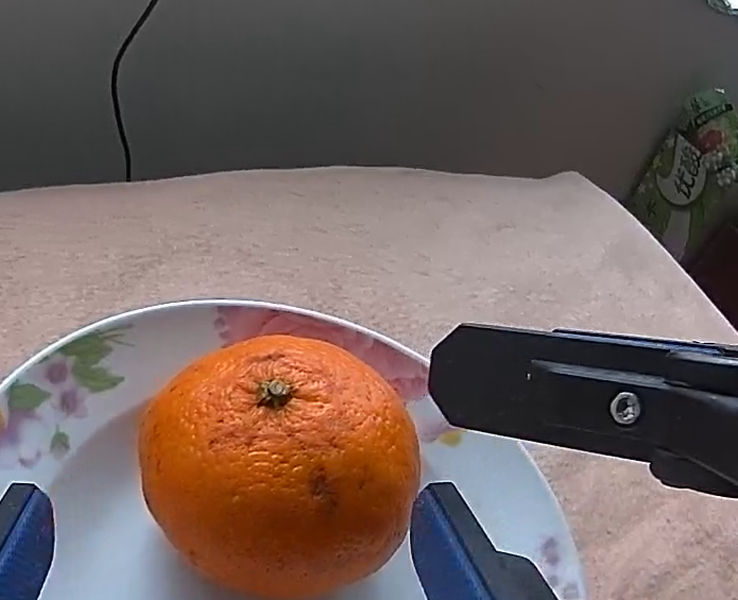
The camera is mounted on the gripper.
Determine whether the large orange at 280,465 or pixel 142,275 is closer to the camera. large orange at 280,465
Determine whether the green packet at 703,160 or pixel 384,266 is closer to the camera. pixel 384,266
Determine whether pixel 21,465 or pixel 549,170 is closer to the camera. pixel 21,465
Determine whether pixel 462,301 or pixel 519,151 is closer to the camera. pixel 462,301
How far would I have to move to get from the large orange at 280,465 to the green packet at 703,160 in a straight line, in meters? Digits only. 0.79
